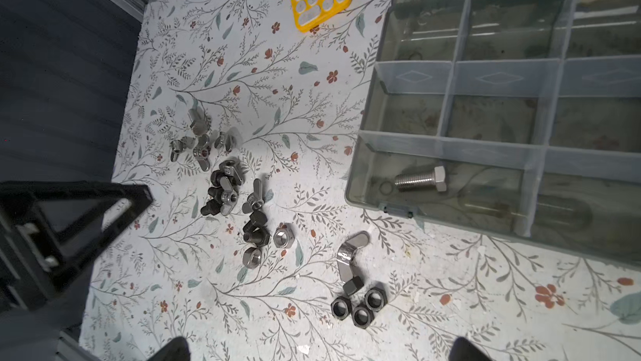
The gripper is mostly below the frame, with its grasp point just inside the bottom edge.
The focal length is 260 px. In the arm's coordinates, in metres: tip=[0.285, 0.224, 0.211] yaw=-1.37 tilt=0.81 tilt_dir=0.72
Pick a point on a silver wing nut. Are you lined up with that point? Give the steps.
Silver wing nut: at (350, 249)
Spot straight below the gripper: (406, 293)
Error right in the picture ≈ -0.054 m
Error up in the picture ≈ 0.043 m
Picture right, in the arm's axes = (cos(yaw), sin(yaw)) = (cos(-1.37), sin(-1.37)) = (0.199, -0.980)
Picture up, in the arm's axes = (-sin(yaw), cos(yaw)) = (0.980, 0.199)
Move = error right × picture right + error up × picture up = -0.054 × (0.199, -0.980) + 0.043 × (0.980, 0.199) = (0.031, 0.061) m
Goal = tip + move = (0.285, 0.224) + (0.031, 0.061) = (0.316, 0.285) m
Length of the move = √(0.031² + 0.061²) = 0.068 m
Lined up (within 0.02 m)? 0.068 ≥ 0.02, so no
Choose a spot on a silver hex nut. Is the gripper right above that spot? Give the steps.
Silver hex nut: at (283, 238)
Spot straight below the gripper: (406, 293)
Error right in the picture ≈ -0.148 m
Error up in the picture ≈ 0.060 m
Picture right, in the arm's axes = (cos(yaw), sin(yaw)) = (cos(-1.37), sin(-1.37)) = (0.199, -0.980)
Picture up, in the arm's axes = (-sin(yaw), cos(yaw)) = (0.980, 0.199)
Move = error right × picture right + error up × picture up = -0.148 × (0.199, -0.980) + 0.060 × (0.980, 0.199) = (0.029, 0.157) m
Goal = tip + move = (0.285, 0.224) + (0.029, 0.157) = (0.314, 0.381) m
Length of the move = √(0.029² + 0.157²) = 0.160 m
Lined up (within 0.02 m)? 0.160 ≥ 0.02, so no
